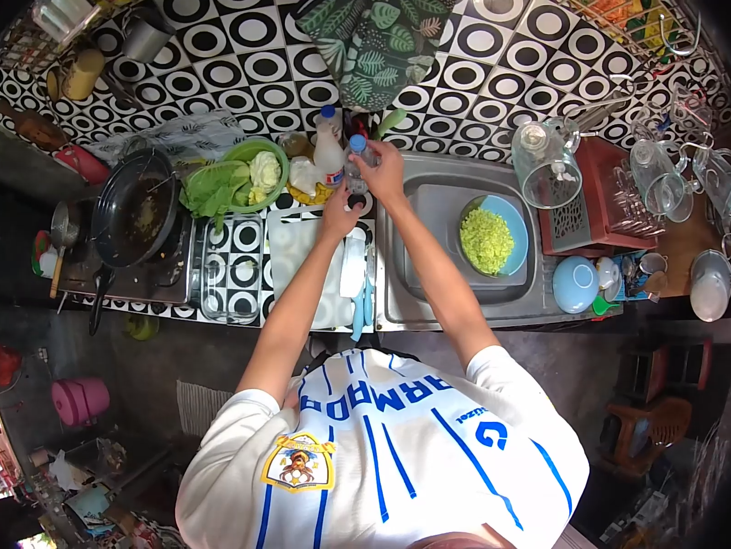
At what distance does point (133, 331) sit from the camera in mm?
1196

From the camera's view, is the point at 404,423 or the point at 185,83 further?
the point at 185,83

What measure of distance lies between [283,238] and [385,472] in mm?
640

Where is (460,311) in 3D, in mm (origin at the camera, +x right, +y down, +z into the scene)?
(148, 57, 419)

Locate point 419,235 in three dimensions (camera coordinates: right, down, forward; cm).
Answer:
(9.2, -6.6, 47.5)

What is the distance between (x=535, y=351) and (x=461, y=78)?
1.773 m

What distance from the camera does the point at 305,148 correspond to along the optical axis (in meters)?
0.682

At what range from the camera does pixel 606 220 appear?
0.500 m

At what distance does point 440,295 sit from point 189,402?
1.726m

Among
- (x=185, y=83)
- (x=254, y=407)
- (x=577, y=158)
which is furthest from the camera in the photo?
(x=577, y=158)

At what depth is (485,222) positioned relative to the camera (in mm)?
673

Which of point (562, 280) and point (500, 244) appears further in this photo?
point (562, 280)

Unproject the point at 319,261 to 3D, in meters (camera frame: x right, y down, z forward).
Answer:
(-0.086, -0.025, 0.519)

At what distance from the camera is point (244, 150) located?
665 millimetres

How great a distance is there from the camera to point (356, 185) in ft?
2.315

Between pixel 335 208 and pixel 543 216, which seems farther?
pixel 543 216

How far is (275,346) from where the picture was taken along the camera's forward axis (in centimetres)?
38.0

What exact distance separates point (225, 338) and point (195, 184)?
4.181ft

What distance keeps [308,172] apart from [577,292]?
871 mm

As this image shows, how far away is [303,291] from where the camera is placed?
0.474 m

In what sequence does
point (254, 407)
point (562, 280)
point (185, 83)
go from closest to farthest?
point (254, 407) < point (185, 83) < point (562, 280)

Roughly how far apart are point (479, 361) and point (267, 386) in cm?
27.7

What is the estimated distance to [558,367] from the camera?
5.408 feet
